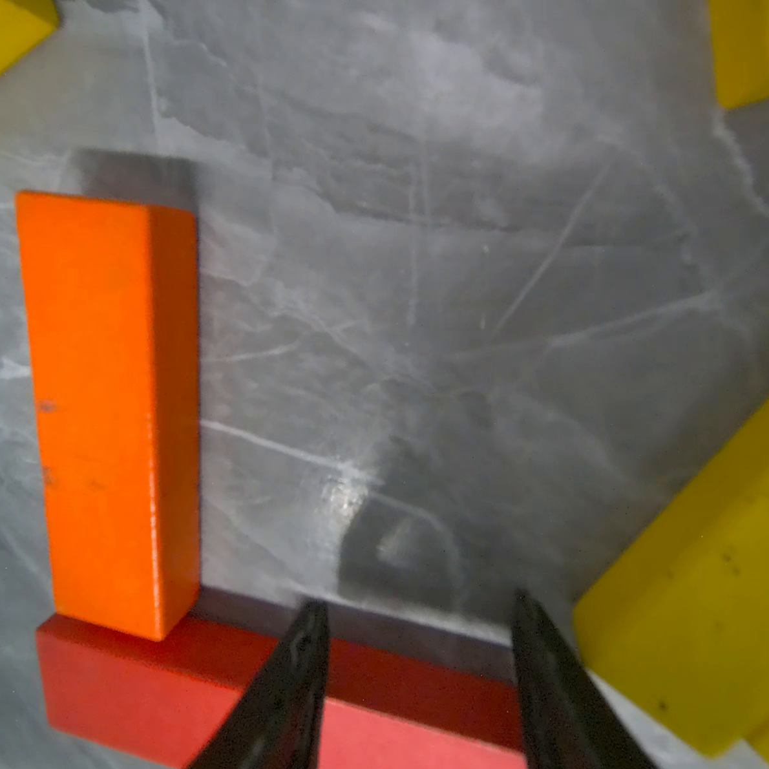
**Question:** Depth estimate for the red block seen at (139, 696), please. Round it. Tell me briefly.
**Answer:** The depth of the red block seen at (139, 696) is 10 cm.

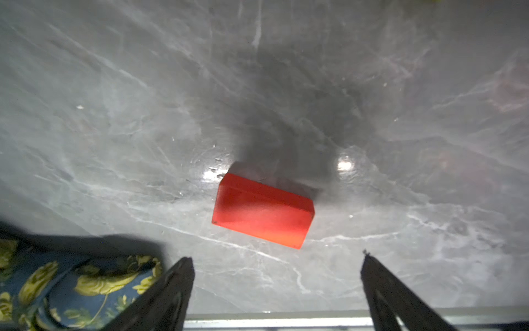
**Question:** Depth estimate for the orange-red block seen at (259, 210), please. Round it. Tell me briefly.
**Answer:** The depth of the orange-red block seen at (259, 210) is 11 cm.

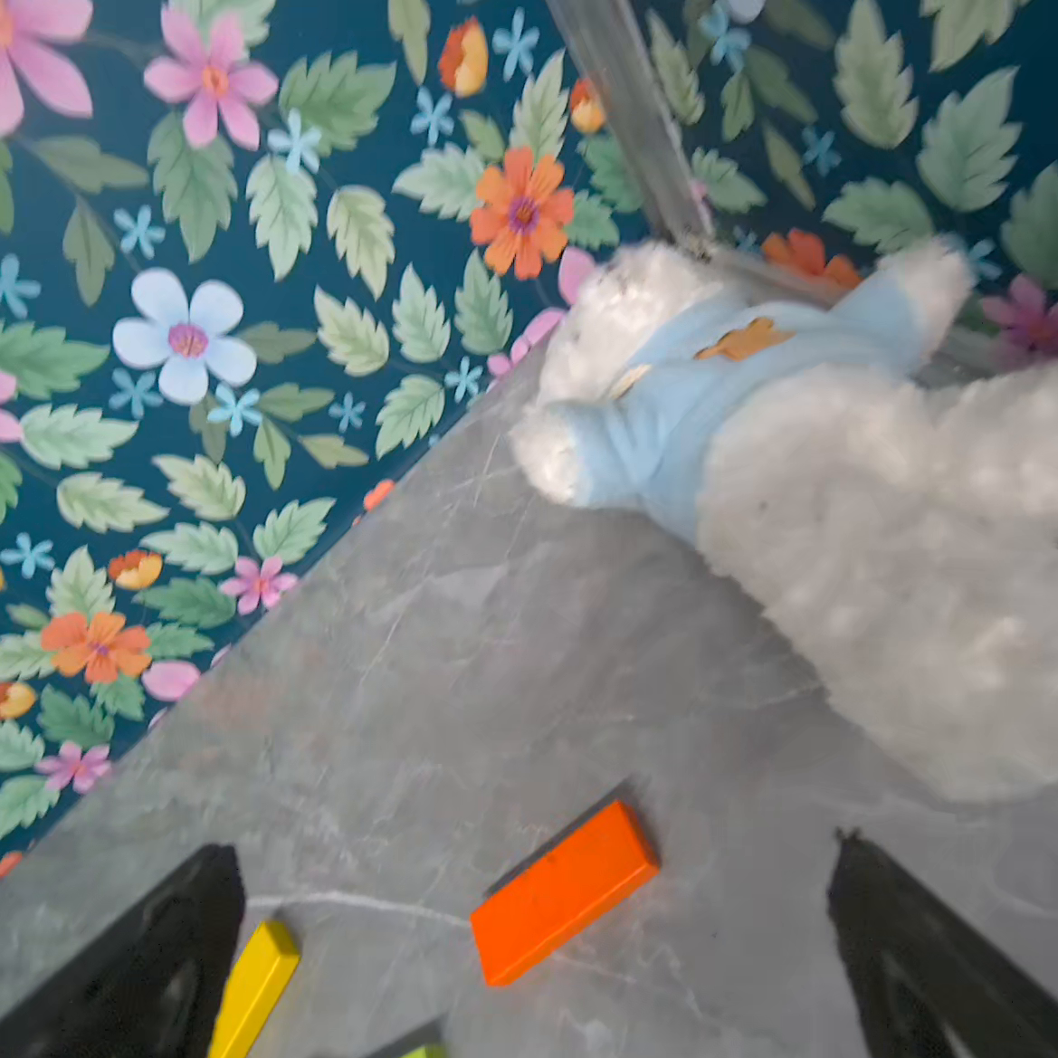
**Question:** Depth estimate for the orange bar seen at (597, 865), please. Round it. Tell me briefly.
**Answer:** The depth of the orange bar seen at (597, 865) is 26 cm.

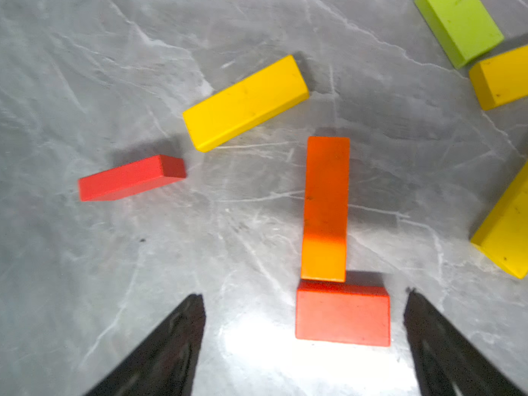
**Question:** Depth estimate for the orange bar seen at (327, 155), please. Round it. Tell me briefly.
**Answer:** The depth of the orange bar seen at (327, 155) is 17 cm.

